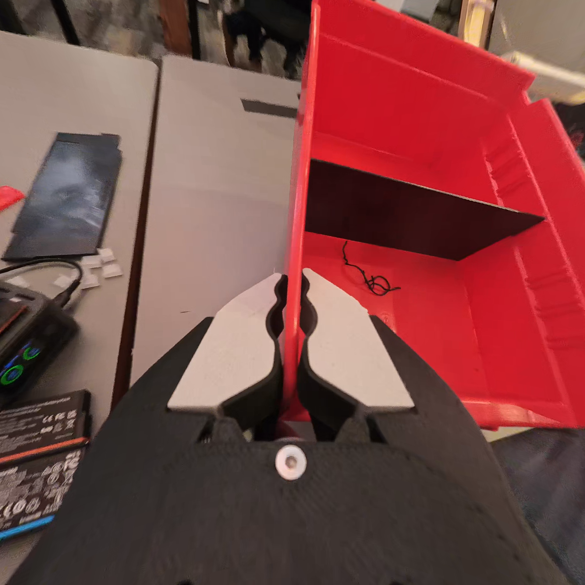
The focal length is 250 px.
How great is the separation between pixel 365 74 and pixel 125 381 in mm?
341

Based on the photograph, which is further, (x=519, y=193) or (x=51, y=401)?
(x=519, y=193)

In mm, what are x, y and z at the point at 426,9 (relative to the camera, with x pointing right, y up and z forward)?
(2165, 4569, 3960)

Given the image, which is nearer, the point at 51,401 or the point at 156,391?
the point at 156,391

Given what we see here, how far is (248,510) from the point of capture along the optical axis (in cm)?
4.3

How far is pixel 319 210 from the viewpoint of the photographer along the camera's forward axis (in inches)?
7.68

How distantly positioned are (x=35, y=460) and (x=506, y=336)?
0.358 meters

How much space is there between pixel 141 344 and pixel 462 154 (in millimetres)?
382

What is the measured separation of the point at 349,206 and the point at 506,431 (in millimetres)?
275

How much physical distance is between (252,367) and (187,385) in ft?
0.060

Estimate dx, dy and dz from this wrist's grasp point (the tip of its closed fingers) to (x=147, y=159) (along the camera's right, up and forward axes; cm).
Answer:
(-20.8, 18.0, 20.9)

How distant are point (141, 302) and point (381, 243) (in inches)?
9.18

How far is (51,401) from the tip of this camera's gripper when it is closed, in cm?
20.4

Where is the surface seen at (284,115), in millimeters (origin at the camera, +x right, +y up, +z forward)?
(-16, 349, 484)

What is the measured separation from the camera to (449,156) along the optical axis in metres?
0.280

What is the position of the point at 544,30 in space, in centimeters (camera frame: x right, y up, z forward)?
(37.6, 39.1, 36.5)

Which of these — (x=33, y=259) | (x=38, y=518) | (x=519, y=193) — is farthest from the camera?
(x=33, y=259)

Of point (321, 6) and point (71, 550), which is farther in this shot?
point (321, 6)

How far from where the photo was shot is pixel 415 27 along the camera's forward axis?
0.195 meters

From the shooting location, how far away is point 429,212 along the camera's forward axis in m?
0.194

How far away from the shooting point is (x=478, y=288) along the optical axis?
0.231 metres

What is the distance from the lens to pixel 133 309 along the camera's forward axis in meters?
0.240

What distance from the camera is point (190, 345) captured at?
81mm

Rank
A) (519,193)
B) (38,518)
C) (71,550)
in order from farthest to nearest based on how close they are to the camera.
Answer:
1. (519,193)
2. (38,518)
3. (71,550)

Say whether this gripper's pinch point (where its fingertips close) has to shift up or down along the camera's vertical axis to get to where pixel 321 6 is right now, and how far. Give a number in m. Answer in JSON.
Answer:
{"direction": "up", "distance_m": 0.203}

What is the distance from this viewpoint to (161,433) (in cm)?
5.8

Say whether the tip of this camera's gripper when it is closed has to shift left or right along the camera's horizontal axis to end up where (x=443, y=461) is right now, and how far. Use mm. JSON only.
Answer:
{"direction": "right", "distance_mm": 32}
